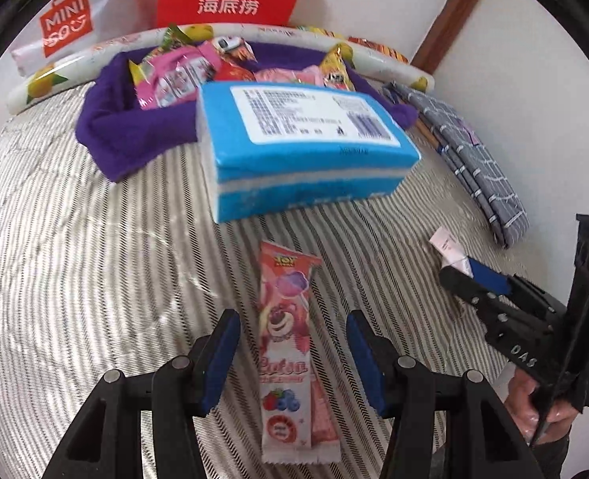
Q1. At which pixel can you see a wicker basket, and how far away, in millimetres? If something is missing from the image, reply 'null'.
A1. null

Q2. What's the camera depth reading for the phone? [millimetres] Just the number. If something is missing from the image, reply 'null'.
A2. null

Q3. Need depth of the long pink Lotso snack packet from the camera. [millimetres] Just the number. If something is missing from the image, reply 'null'.
A3. 98

Q4. Locate the blue tissue pack and estimate the distance from the camera (millimetres). If something is missing from the image, reply 'null'.
A4. (x=297, y=144), 124 mm

Q5. Point (x=390, y=305) is how far from the camera? [millimetres] Just the number.
A5. 158

Q6. I'd like the distance from the camera to the purple basket seen at (x=138, y=132). [millimetres] Just the number. If something is missing from the image, reply 'null'.
A6. 139

